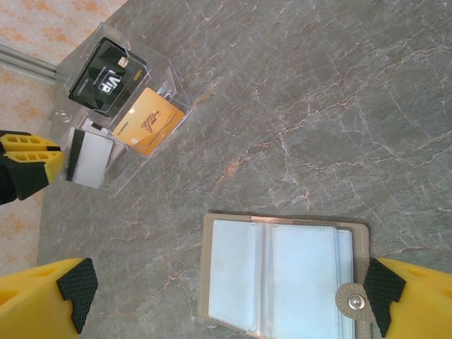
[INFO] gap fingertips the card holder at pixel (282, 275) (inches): 6.0
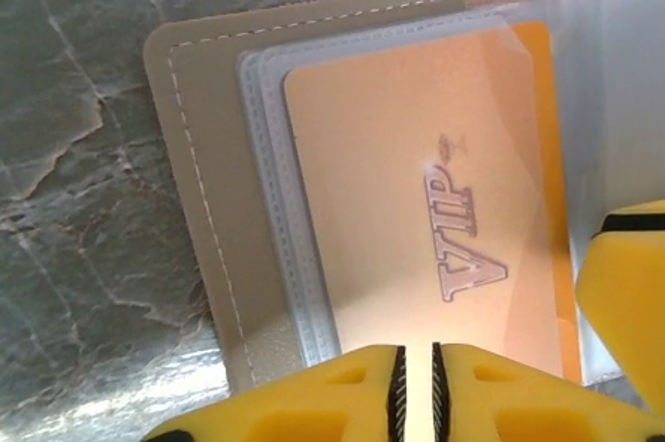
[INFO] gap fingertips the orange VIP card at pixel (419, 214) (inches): 1.3
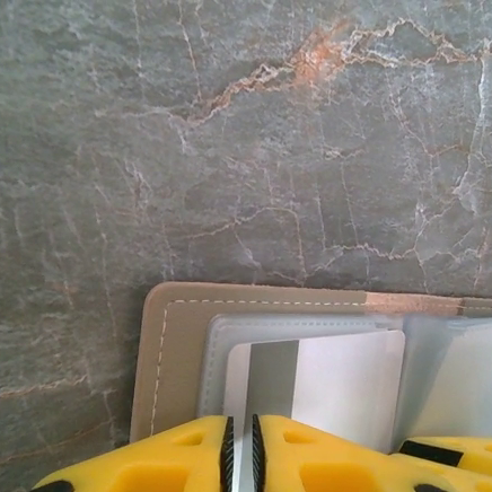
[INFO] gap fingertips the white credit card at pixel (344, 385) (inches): 1.3
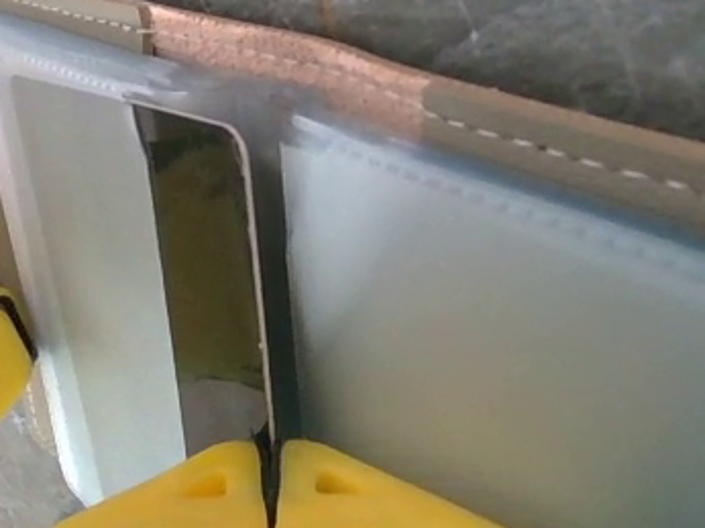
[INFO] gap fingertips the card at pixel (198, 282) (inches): 1.0
